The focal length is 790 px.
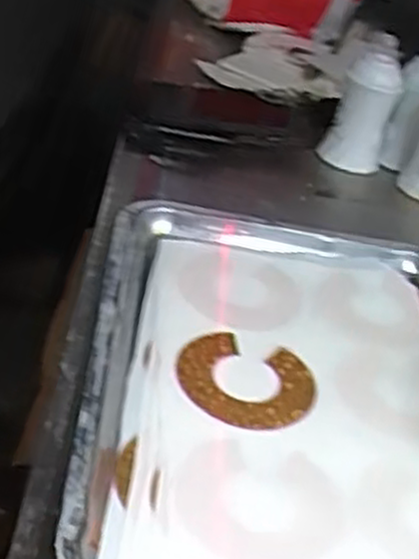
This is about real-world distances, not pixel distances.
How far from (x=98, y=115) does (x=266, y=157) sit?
53.0 cm

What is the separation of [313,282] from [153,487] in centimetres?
23.7

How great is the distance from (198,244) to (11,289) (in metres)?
1.060

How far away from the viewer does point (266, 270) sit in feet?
1.898

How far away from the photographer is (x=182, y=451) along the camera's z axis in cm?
41.9

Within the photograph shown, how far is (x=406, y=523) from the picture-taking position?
1.317ft

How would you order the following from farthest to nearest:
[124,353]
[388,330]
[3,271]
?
[3,271] > [388,330] > [124,353]

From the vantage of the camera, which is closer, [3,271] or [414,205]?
[414,205]

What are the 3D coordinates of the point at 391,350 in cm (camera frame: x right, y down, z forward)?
(12.1, 4.7, 51.9)

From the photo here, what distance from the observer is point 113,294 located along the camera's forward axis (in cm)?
49.5

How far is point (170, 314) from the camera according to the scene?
505 mm

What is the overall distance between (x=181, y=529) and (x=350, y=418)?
13.9 cm

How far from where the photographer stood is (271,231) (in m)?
0.603

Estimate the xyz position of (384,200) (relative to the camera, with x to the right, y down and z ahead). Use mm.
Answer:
(170, -76, 767)

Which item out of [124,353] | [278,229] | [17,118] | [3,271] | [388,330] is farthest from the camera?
[3,271]

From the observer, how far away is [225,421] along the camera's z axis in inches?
17.48

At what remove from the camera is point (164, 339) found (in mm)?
490

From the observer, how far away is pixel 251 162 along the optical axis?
2.386ft

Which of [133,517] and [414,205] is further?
[414,205]

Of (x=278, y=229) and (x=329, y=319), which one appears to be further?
(x=278, y=229)

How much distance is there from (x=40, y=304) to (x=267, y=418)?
117.8 centimetres

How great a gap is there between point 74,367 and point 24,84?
3.275ft

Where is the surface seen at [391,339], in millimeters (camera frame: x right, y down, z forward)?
(123, 41, 528)
